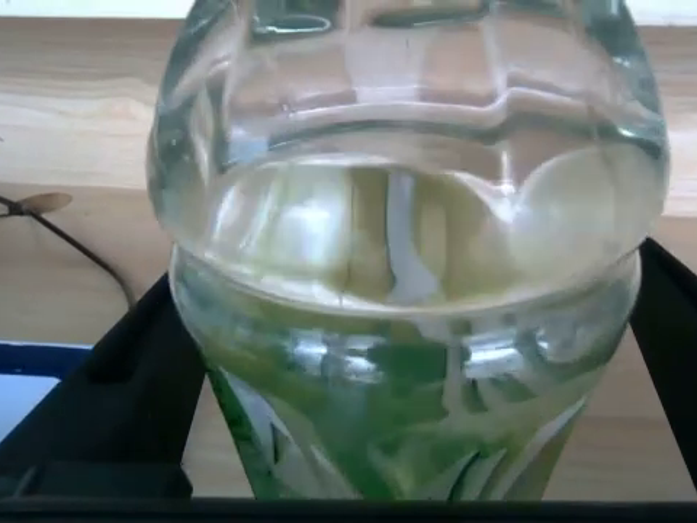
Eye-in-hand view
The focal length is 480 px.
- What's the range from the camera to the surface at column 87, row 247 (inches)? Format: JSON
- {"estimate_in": 15.3}
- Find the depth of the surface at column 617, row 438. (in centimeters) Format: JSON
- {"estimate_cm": 21.4}
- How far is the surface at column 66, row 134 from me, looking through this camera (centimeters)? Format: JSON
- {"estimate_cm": 47.5}
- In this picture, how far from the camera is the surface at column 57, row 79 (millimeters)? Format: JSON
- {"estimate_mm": 446}
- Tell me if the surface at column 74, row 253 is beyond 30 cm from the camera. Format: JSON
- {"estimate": true}
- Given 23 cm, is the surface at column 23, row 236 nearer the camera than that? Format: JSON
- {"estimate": false}
